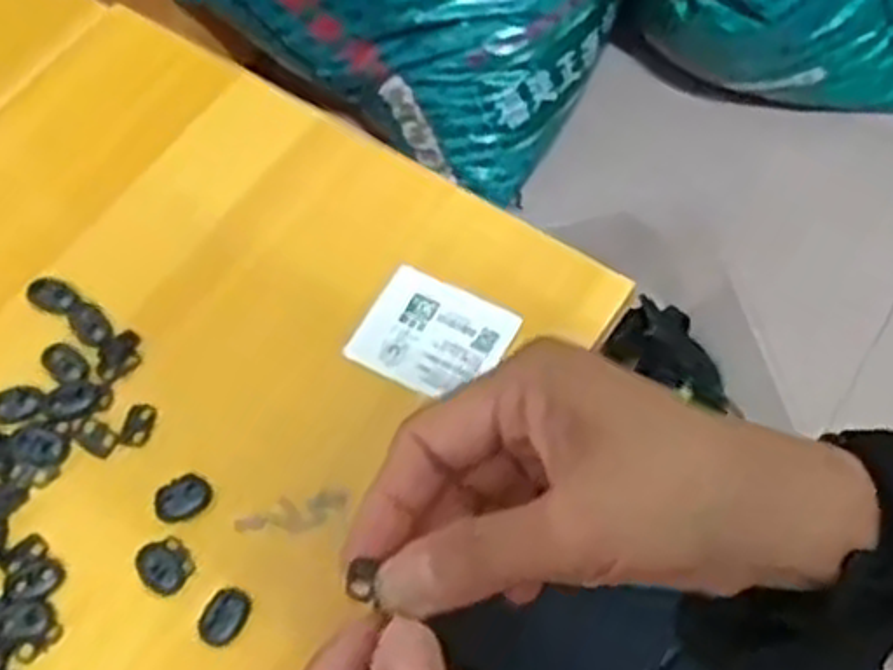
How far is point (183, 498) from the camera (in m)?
0.433
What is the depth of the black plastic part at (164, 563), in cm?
42.2
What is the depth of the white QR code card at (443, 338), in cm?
47.3
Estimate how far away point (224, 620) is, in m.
0.413
